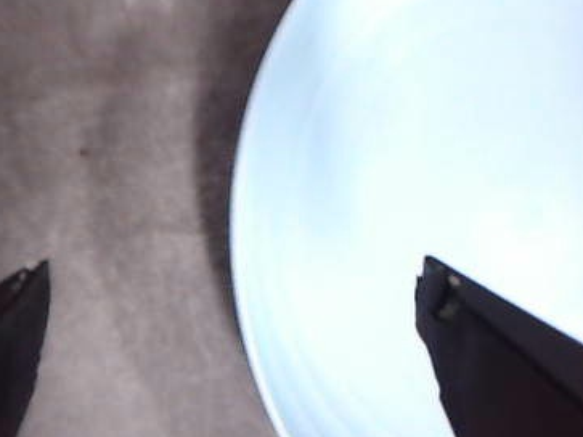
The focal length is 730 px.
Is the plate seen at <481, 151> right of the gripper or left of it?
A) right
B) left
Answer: A
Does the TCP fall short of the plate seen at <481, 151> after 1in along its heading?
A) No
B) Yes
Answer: B
